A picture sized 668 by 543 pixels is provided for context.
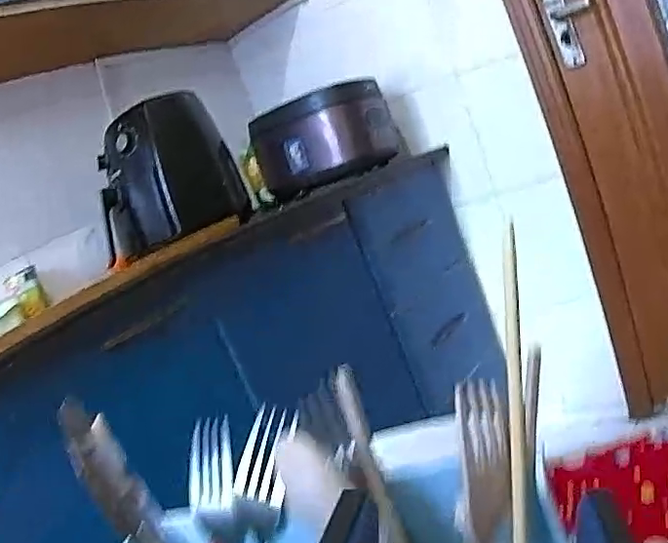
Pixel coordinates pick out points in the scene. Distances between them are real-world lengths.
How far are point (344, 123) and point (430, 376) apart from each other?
0.562 m

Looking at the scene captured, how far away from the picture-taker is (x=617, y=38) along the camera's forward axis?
3.579ft

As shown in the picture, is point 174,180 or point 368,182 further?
point 368,182

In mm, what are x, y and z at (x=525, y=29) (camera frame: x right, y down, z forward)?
(389, -543, 1194)

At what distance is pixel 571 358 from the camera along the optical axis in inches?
55.05

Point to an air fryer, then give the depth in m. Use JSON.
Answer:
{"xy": [171, 179], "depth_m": 1.038}

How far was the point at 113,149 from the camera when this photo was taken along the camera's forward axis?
1063mm

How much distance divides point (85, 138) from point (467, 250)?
964mm

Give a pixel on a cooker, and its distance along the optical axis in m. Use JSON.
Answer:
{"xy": [327, 135], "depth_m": 1.236}

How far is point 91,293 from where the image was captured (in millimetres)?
695

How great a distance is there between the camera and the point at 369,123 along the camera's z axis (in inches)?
49.41

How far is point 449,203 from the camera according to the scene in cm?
141.8

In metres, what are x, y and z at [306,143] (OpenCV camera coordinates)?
(-0.064, -0.269, 1.248)

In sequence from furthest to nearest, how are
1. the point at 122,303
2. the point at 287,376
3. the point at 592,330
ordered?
the point at 592,330 > the point at 287,376 > the point at 122,303

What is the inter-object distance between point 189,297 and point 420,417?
572 millimetres

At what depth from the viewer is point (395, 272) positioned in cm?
120.4

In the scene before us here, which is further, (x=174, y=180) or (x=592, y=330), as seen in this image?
(x=592, y=330)

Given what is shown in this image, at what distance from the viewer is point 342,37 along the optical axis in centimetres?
147.0

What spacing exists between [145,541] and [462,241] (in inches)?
50.07
